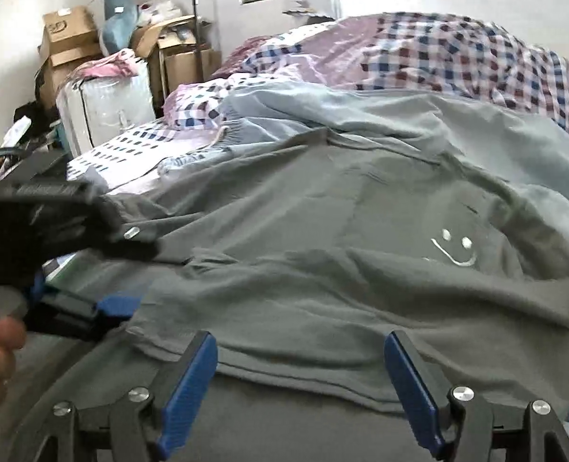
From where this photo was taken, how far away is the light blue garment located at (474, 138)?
The camera is separated from the light blue garment located at (474, 138) by 43.2 cm.
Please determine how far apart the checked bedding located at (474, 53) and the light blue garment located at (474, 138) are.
The checked bedding located at (474, 53) and the light blue garment located at (474, 138) sit about 31.6 cm from each other.
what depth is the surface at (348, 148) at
The distance from the camera to the surface at (348, 148) is 40.7 cm.
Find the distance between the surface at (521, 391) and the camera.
The surface at (521, 391) appears at a camera distance of 12.0 cm.
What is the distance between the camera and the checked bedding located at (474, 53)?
The camera sees the checked bedding located at (474, 53) at a depth of 51.3 cm.
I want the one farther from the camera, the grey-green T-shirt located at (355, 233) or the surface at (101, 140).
Of the grey-green T-shirt located at (355, 233) and the surface at (101, 140), the one with the larger depth is the surface at (101, 140).
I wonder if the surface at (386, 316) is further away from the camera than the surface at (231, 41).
No.
